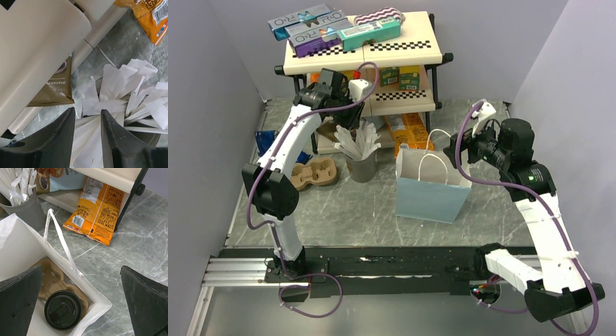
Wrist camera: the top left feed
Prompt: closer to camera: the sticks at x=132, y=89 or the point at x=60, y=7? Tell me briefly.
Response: The point at x=60, y=7, I think.

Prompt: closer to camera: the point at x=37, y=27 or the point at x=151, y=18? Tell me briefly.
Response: The point at x=37, y=27, I think.

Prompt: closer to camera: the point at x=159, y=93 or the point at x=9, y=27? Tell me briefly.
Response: The point at x=9, y=27, I think.

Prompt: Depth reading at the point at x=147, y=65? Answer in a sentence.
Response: The depth is 15.0 centimetres.

